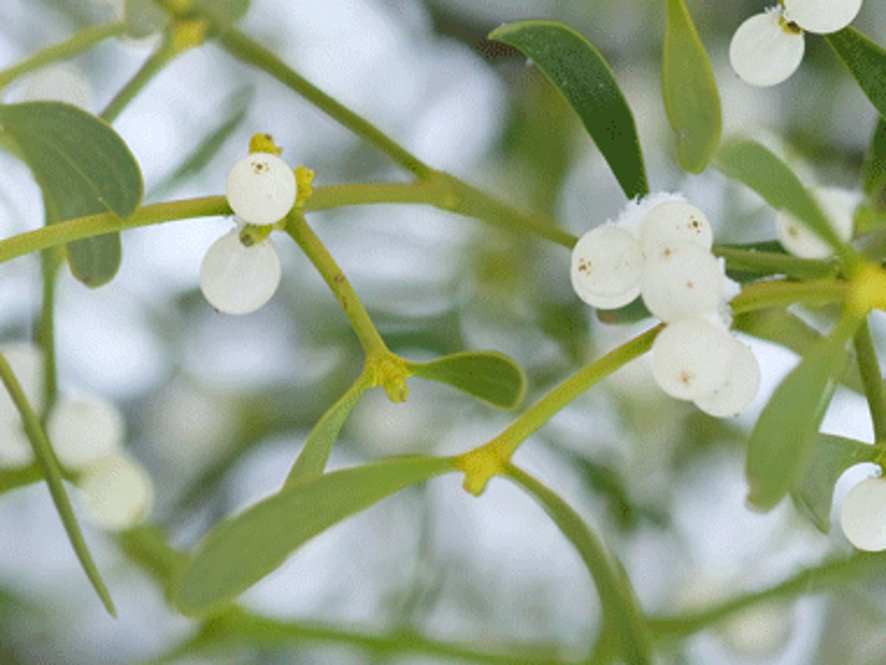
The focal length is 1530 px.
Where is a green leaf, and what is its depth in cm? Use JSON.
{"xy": [287, 528], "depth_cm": 17.0}
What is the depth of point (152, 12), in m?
0.24
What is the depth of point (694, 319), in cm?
17.9
